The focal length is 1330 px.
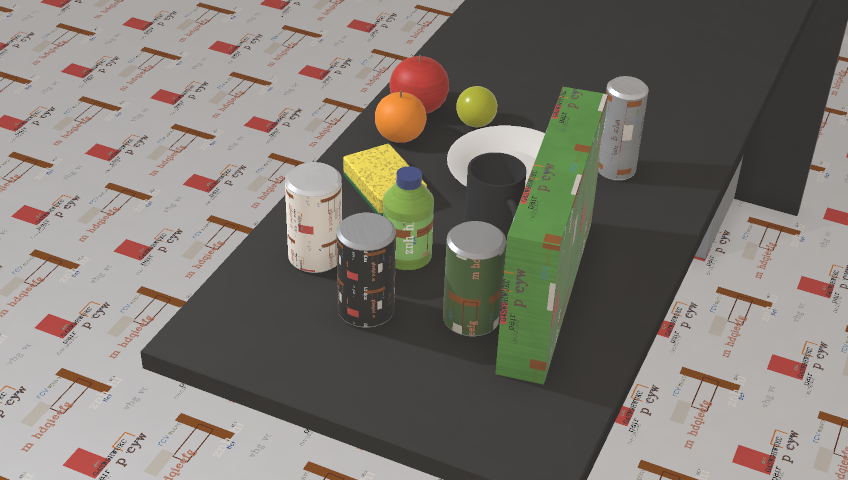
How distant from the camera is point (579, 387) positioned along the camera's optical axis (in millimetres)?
1465

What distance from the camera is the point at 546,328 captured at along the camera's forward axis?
141.5cm

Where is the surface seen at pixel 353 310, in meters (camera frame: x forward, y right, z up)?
(1.513, -0.080, -0.080)

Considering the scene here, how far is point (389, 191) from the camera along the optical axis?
157.7 cm

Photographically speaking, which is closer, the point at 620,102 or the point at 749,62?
the point at 620,102

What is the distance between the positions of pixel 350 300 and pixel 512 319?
197 millimetres

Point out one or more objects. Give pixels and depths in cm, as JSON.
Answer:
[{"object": "mug", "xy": [494, 198], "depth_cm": 157.0}]

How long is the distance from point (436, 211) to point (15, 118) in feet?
6.710

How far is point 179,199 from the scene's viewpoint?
3181 millimetres

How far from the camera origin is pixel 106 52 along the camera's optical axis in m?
3.695

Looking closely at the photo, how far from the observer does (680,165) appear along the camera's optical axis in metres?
1.800

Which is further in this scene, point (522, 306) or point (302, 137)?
point (302, 137)

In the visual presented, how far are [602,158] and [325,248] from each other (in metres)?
0.411

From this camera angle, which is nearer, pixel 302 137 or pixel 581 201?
pixel 581 201

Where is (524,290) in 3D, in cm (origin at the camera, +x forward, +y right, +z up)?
(139.1, 10.5, -5.3)

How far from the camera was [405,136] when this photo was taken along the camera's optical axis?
5.885 feet

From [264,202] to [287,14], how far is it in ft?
2.978

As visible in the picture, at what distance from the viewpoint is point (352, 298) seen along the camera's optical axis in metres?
1.502
